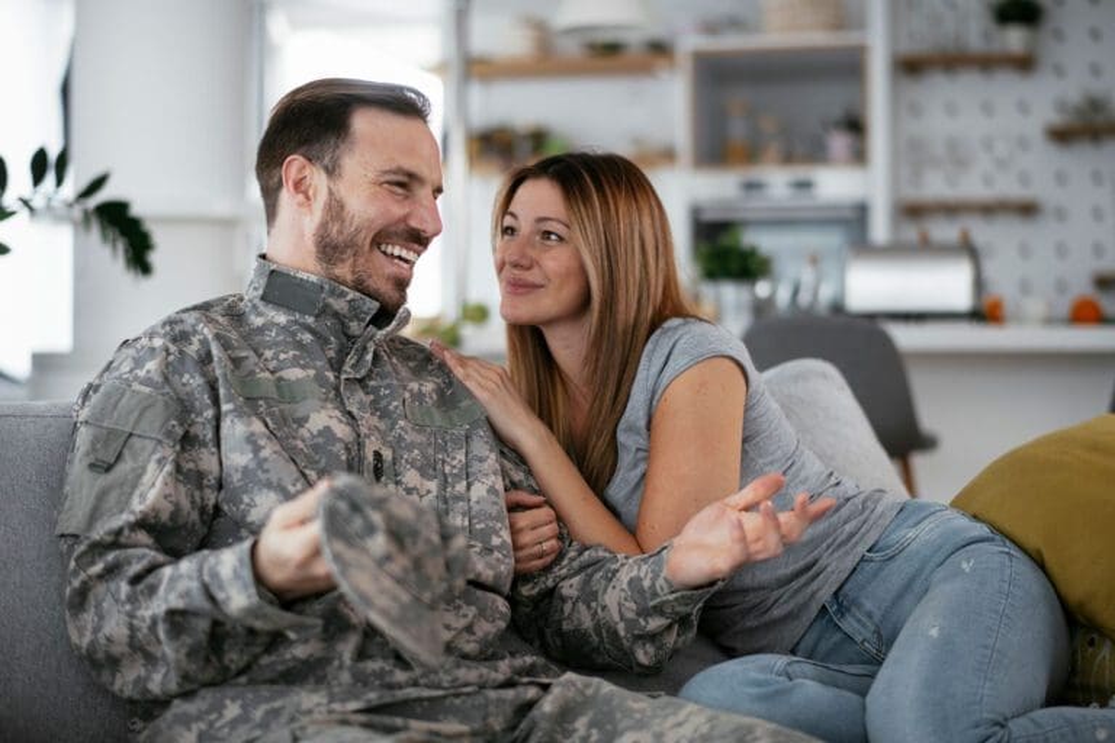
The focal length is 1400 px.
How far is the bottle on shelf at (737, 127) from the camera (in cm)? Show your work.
Opposite edges: (738, 97), (738, 164)
Physical span ≈ 38.9 cm
Span in the image = 164 − 97 = 67 px
Depth = focal length × physical span ÷ span in the image = 1400 × 38.9 ÷ 67 = 812.8 cm
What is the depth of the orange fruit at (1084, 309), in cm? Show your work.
Opposite edges: (1068, 311), (1103, 311)
Physical span ≈ 13.2 cm
Span in the image = 1103 − 1068 = 35 px
Depth = focal length × physical span ÷ span in the image = 1400 × 13.2 ÷ 35 = 528.0 cm
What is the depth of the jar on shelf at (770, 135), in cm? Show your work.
Opposite edges: (770, 113), (772, 164)
Physical span ≈ 29.5 cm
Span in the image = √((772 − 770)² + (164 − 113)²) = 51 px
Depth = focal length × physical span ÷ span in the image = 1400 × 29.5 ÷ 51 = 809.8 cm
